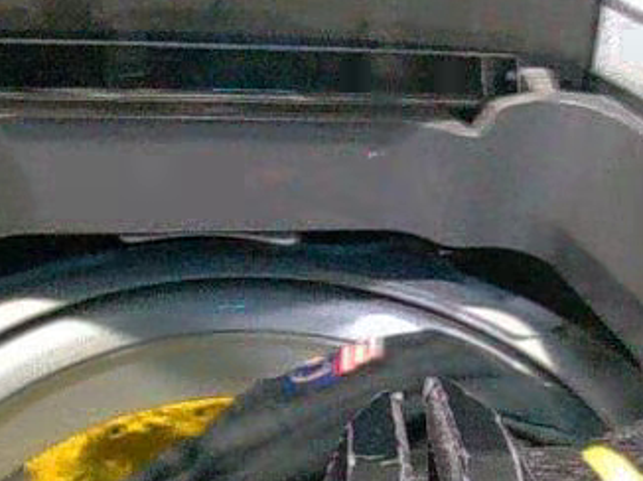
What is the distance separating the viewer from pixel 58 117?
1.400ft

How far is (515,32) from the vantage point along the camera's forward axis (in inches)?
18.76

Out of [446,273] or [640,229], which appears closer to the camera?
[640,229]

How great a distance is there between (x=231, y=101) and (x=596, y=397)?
0.827ft

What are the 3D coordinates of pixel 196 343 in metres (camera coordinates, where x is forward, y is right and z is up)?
(0.488, -0.077, -0.064)

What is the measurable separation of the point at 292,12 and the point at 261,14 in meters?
0.02

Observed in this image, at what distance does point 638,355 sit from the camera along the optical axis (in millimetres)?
398

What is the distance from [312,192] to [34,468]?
21.8 centimetres

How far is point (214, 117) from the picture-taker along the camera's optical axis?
0.44 meters

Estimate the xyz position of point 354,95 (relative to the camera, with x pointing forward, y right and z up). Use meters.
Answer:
(0.471, 0.018, 0.082)

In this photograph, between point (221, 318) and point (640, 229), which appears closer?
point (640, 229)

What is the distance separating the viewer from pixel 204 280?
1.615ft

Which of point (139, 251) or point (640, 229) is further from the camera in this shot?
point (139, 251)

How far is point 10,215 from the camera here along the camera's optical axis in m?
0.45

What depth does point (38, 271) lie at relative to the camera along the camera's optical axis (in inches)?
18.70

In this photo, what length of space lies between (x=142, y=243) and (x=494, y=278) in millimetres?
218

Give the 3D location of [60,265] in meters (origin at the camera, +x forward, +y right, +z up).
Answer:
(0.479, -0.156, -0.015)

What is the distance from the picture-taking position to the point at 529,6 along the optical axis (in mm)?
472

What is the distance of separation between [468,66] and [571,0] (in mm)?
68

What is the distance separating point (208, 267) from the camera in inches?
19.35

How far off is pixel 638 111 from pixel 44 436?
375 millimetres
